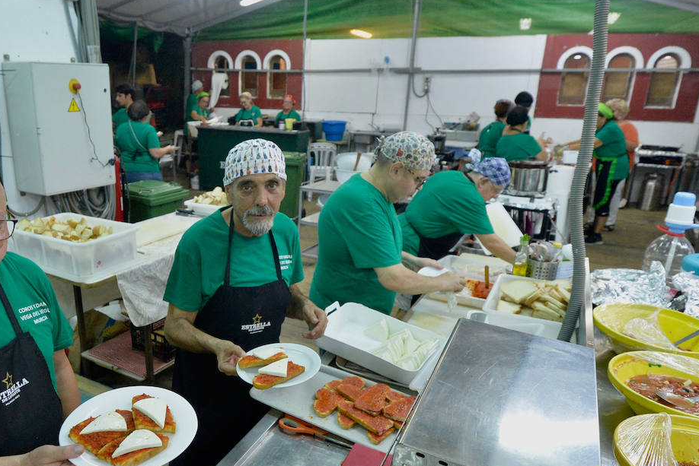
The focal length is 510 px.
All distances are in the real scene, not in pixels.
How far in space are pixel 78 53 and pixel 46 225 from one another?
219 centimetres

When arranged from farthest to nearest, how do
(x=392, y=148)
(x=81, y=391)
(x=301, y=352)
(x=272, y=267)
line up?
(x=81, y=391) → (x=392, y=148) → (x=272, y=267) → (x=301, y=352)

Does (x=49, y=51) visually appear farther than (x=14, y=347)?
Yes

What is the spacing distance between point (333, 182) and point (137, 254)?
12.5 feet

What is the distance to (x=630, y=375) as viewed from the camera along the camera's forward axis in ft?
5.88

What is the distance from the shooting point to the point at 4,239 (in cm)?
137

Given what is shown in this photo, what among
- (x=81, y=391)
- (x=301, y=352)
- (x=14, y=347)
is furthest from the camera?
(x=81, y=391)

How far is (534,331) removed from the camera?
2447mm

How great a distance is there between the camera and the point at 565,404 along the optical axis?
100cm

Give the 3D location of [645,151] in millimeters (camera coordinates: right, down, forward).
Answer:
(5861, -1574, 11098)

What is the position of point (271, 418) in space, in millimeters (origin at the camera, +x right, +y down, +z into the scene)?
(-280, 664, 1756)

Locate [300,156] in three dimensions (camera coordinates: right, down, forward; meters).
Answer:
(-0.78, -1.15, 7.99)

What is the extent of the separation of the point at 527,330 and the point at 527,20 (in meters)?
11.0

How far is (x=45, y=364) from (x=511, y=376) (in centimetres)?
137

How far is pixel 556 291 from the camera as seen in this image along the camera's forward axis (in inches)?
111

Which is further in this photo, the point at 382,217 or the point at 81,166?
the point at 81,166

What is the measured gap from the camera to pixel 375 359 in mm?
2040

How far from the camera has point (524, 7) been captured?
1180 cm

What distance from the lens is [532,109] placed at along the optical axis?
485 inches

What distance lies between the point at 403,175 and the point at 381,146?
228 millimetres

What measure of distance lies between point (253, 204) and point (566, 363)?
138cm

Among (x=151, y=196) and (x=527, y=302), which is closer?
(x=527, y=302)

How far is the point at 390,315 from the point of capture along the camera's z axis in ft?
9.36
